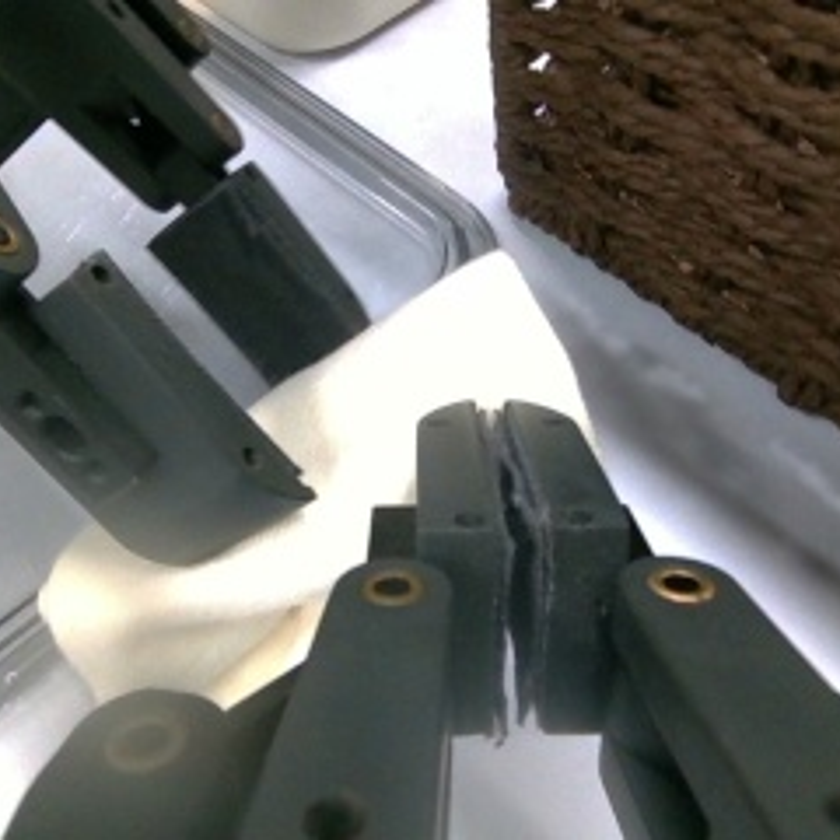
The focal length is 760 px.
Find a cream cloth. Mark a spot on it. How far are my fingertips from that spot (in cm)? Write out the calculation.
Where the fingertips would meet: at (482, 462), depth: about 11.2 cm
Cream cloth: at (197, 628), depth: about 9.4 cm
Forward = object depth - fingertip depth = 9.4 - 11.2 = -1.8 cm
Right of the fingertips: about -3.7 cm
Down from the fingertips: about 2.0 cm
Distance = sqrt(forward^2 + right^2 + down^2) = sqrt((-1.8)^2 + (-3.7)^2 + 2.0^2) = 4.6 cm
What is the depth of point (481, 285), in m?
0.101
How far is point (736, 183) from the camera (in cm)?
13.0
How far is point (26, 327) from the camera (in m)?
0.083
